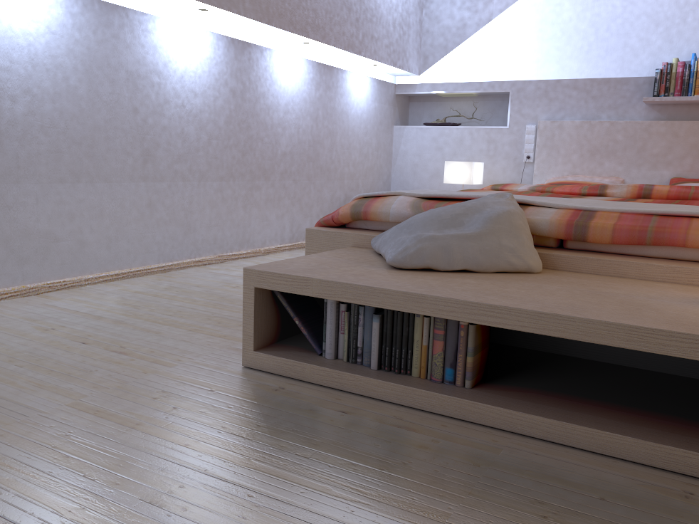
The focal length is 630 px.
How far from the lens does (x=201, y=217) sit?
3.61 meters

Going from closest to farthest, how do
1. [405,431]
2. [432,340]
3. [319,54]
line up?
1. [405,431]
2. [432,340]
3. [319,54]

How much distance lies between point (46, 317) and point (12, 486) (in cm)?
133

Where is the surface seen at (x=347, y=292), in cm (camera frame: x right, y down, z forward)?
(0, 8, 169)

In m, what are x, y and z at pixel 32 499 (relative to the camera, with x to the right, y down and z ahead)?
(-0.58, 0.43, 1.15)

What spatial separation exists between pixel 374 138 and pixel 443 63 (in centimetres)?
85

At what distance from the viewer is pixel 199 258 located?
11.9 ft

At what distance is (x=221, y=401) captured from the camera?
1.64 meters

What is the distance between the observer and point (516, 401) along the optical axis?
1.56 metres

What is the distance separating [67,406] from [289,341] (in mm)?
677

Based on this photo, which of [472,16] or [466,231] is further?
[472,16]

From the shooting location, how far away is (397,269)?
1.94 metres

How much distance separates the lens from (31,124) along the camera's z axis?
2667 millimetres

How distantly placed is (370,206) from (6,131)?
4.98 ft

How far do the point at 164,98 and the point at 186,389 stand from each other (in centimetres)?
204

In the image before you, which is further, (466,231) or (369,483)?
(466,231)

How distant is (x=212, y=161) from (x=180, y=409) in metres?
2.30

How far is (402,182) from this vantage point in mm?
5596

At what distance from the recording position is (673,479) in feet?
4.29

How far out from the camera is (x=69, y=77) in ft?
9.17

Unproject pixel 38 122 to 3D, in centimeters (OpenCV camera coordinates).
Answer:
(-132, -60, 269)

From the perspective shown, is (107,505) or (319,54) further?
(319,54)

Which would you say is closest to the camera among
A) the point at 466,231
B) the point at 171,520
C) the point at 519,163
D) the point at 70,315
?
the point at 171,520
